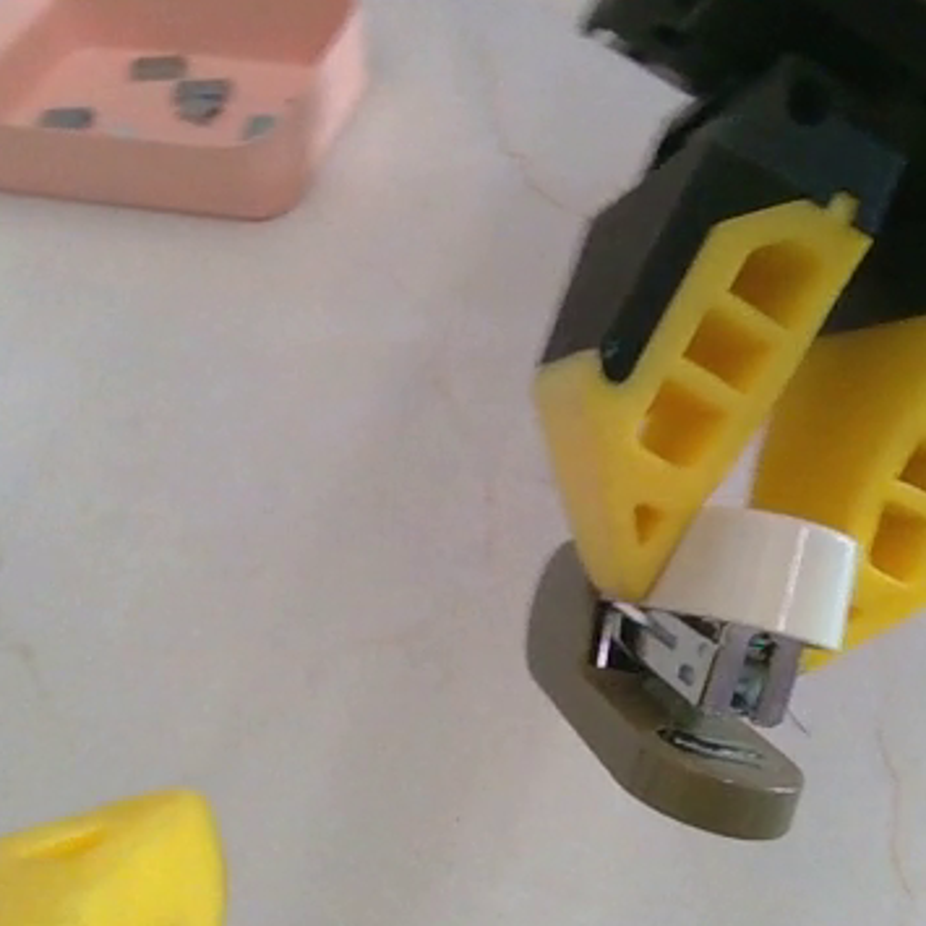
Gripper pointing at the stapler with under 3 cm of offset from its axis?
(A) No
(B) Yes
-> B
Side offset from my fingertips to the tray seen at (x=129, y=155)?
(A) left: 20 cm
(B) right: 20 cm
-> A
How far should the end effector advance along its axis to be level with the stapler?
(A) 6 cm
(B) 5 cm
(C) 9 cm
-> B
